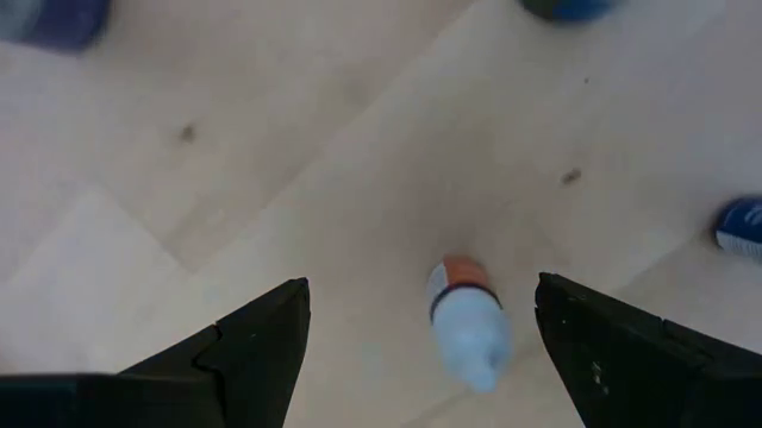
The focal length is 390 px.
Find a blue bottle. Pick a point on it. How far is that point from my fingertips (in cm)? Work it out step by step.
Where the fingertips would meet: pixel (420, 285), depth ≈ 11.0 cm
Blue bottle: pixel (739, 221), depth ≈ 10.3 cm
Forward = object depth − fingertip depth = 10.3 − 11.0 = -0.7 cm
Right of the fingertips ≈ 8.6 cm
Down from the fingertips ≈ -1.8 cm
Straight-line distance = √(forward² + right² + down²) = √((-0.7)² + 8.6² + (-1.8)²) = 8.8 cm
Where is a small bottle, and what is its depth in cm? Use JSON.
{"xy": [469, 320], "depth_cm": 8.7}
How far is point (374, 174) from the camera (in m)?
0.117
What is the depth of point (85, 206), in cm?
12.8
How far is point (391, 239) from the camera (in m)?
0.122
